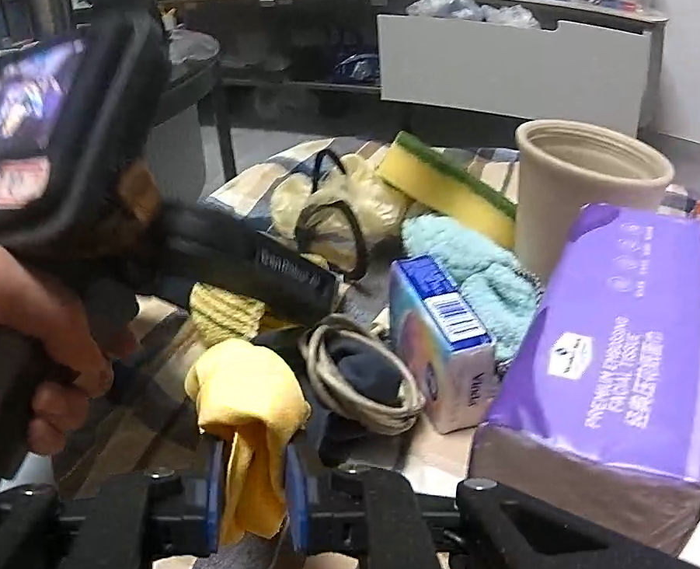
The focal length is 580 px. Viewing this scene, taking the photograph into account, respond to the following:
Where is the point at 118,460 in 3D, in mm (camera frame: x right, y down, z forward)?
(-107, 83, 248)

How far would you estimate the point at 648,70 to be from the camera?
3.547 feet

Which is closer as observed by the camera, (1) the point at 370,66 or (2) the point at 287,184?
(2) the point at 287,184

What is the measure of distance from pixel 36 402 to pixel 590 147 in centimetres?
31.6

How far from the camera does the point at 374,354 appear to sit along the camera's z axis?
25.0cm

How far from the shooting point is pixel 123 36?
17.1 centimetres

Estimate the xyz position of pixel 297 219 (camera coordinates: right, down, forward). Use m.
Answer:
(-0.035, -0.043, 0.384)

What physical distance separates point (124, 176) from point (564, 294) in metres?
0.151

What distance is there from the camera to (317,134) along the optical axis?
166.2 centimetres

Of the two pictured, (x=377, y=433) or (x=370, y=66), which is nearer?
(x=377, y=433)

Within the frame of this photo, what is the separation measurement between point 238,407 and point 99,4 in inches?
34.29

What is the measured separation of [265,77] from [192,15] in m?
0.303

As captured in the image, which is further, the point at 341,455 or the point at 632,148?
the point at 632,148

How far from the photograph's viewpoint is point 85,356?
7.45 inches

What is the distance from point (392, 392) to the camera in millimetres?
243

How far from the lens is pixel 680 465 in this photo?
130 mm

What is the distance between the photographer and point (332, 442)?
250mm

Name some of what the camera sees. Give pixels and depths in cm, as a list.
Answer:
- dark navy cloth [363, 375]: 23.8 cm
- small blue box [440, 344]: 24.5 cm
- purple tissue pack [627, 336]: 16.9 cm
- crumpled yellow cloth [250, 414]: 12.6 cm
